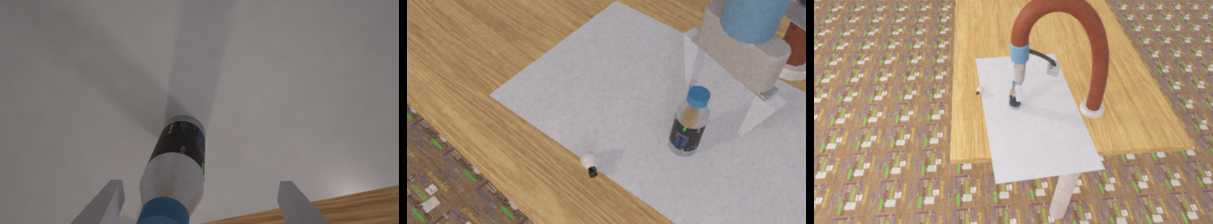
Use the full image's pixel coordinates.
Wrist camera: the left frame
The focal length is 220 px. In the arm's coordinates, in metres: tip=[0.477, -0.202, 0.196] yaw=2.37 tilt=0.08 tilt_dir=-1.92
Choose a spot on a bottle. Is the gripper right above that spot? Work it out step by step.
Bottle: pixel (174, 174)
Spot straight below the gripper: (204, 120)
Gap right in the picture ≈ -0.018 m
Gap up in the picture ≈ 0.002 m
Picture right, in the arm's axes = (cos(yaw), sin(yaw)) = (cos(2.37), sin(2.37)) = (-0.717, 0.697)
Picture up, in the arm's axes = (-sin(yaw), cos(yaw)) = (-0.697, -0.717)
Move = gap right × picture right + gap up × picture up = -0.018 × (-0.717, 0.697) + 0.002 × (-0.697, -0.717) = (0.012, -0.014) m
Goal = tip + move = (0.477, -0.202) + (0.012, -0.014) = (0.489, -0.216) m
Length of the move = √(0.012² + (-0.014)²) = 0.018 m
Lined up (within 0.02 m)? 0.018 < 0.02, so yes
